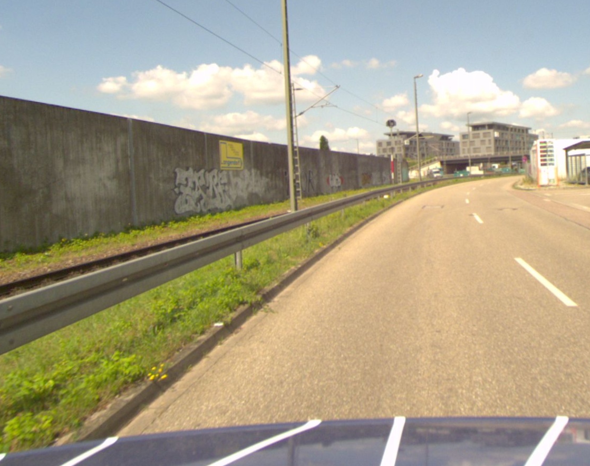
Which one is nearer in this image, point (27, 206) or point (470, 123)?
point (27, 206)

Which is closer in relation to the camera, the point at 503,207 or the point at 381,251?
the point at 381,251

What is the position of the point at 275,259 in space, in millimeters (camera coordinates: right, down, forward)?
(-233, 440, 8824)

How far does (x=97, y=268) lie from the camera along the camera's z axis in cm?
1133

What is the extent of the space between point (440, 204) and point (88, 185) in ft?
48.4

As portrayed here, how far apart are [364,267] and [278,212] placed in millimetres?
17322

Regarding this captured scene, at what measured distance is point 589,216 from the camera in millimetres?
14489

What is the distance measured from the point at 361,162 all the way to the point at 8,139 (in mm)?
41477

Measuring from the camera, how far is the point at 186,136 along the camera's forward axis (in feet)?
73.1

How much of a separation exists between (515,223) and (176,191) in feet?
45.8

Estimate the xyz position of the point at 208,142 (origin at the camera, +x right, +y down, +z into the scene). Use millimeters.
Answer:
(-3878, -4416, 24240)

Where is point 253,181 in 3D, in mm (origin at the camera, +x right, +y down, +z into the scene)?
(-2155, -3155, 29884)

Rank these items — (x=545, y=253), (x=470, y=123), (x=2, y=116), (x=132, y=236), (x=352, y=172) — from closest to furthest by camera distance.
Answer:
(x=545, y=253) → (x=2, y=116) → (x=132, y=236) → (x=352, y=172) → (x=470, y=123)

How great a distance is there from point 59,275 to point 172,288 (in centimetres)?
720

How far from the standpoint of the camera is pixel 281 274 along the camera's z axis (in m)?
7.83

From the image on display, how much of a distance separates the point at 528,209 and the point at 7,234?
1700 centimetres

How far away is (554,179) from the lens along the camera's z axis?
3260cm

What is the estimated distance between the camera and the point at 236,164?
2743 cm

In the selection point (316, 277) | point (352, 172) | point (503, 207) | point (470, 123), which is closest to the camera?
point (316, 277)

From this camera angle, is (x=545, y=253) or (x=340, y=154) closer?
(x=545, y=253)

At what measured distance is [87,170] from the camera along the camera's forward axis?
16623 millimetres

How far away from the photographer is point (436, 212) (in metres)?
18.8

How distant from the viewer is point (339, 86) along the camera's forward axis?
29009 millimetres
